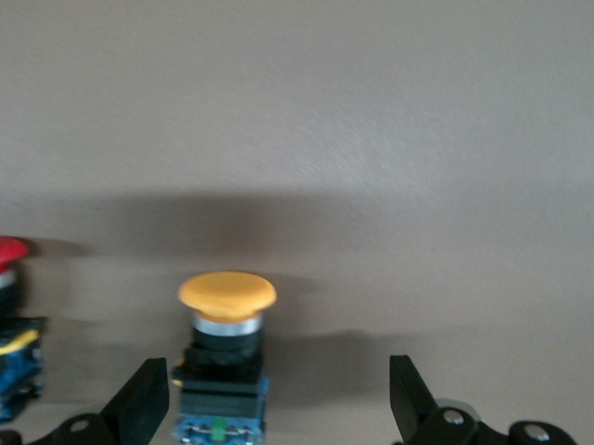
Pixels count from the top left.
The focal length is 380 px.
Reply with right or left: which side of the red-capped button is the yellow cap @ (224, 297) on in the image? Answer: Right.
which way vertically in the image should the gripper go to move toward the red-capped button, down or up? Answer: Up.
